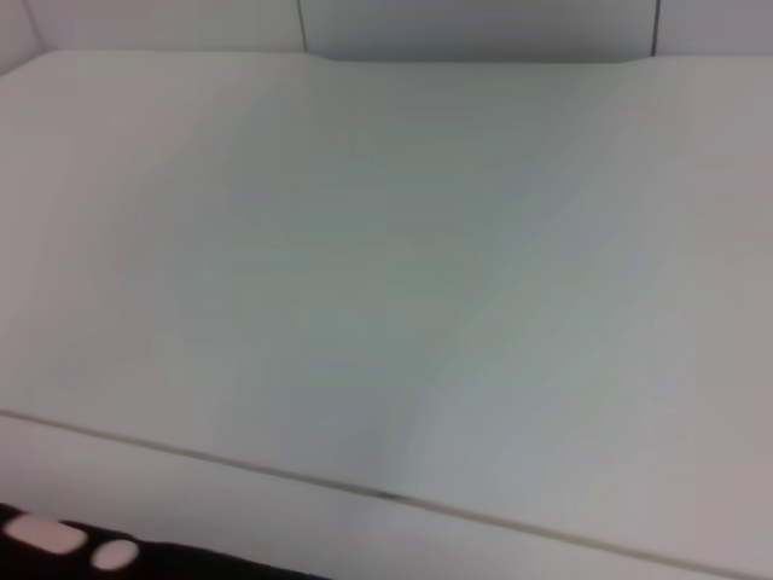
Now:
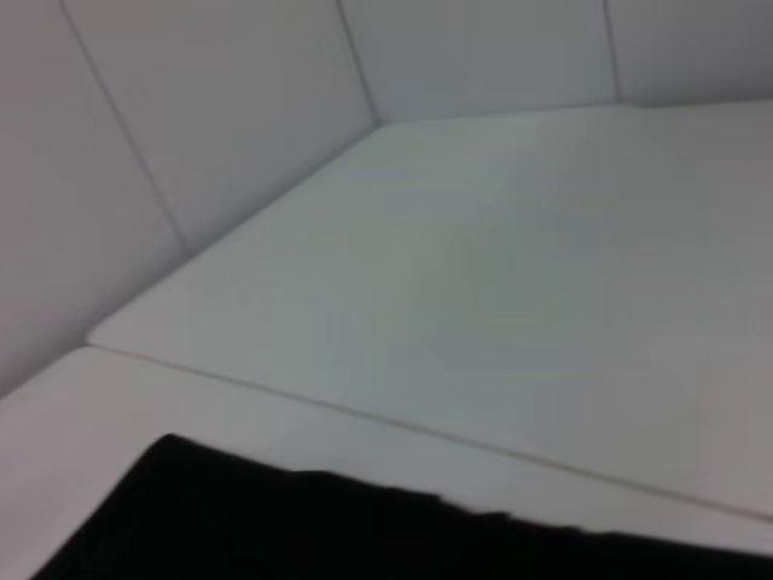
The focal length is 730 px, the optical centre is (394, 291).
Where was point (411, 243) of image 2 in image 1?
[59, 191]
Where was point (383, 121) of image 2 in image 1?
[48, 46]
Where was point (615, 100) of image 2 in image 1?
[301, 49]
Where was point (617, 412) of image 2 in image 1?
[260, 383]
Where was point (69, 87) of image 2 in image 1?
out of view
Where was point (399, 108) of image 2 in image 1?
[65, 32]
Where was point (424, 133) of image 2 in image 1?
[95, 64]
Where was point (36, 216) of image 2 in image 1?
out of view
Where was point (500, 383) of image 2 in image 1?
[139, 356]
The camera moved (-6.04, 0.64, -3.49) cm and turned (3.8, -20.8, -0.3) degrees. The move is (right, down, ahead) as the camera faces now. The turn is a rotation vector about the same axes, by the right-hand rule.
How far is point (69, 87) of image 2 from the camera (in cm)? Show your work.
Match in image 1: out of view, so can't triangulate
Depth by eye ≈ 79.9 cm
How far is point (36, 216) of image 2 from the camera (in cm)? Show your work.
Match in image 1: out of view, so can't triangulate
Depth by eye ≈ 78.9 cm
